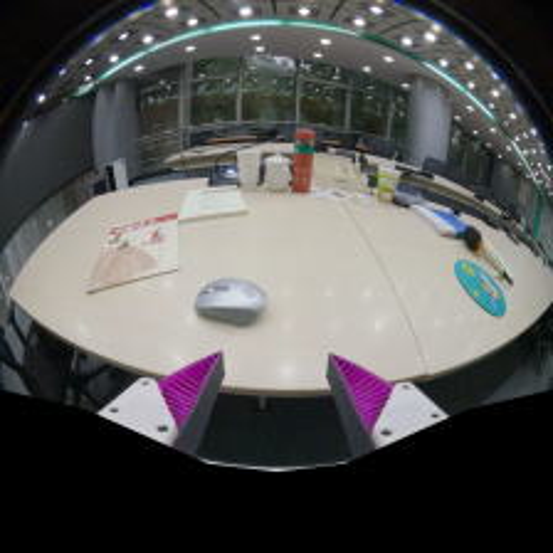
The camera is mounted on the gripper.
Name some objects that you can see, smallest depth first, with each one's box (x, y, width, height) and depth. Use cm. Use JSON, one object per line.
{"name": "silver computer mouse", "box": [195, 279, 72, 47], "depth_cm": 26.7}
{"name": "magazine", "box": [86, 212, 92, 79], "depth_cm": 41.1}
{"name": "white notebook", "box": [410, 205, 47, 32], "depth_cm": 54.9}
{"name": "white notebook", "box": [178, 185, 69, 37], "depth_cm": 58.3}
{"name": "red bottle", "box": [291, 128, 25, 65], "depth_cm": 59.4}
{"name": "white lidded mug", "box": [264, 153, 27, 40], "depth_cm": 66.0}
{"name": "magazine", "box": [311, 188, 59, 17], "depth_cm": 70.7}

